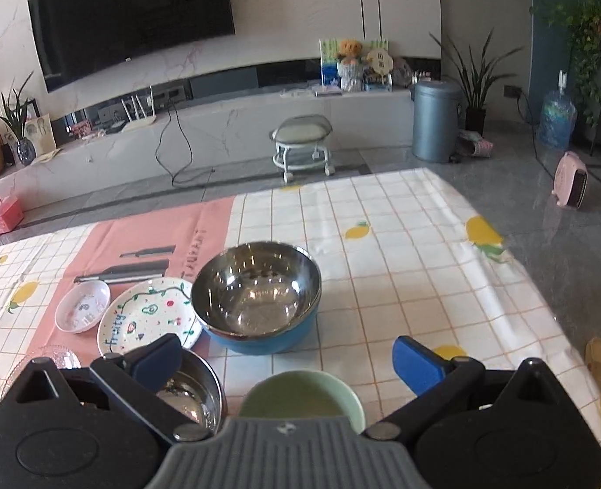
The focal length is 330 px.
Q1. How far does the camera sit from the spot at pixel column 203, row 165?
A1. 5.6 feet

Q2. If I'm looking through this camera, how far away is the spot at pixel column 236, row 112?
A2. 5.1 feet

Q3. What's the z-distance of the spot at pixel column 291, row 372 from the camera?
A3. 0.8 feet

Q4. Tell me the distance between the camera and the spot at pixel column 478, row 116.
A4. 5.3 feet

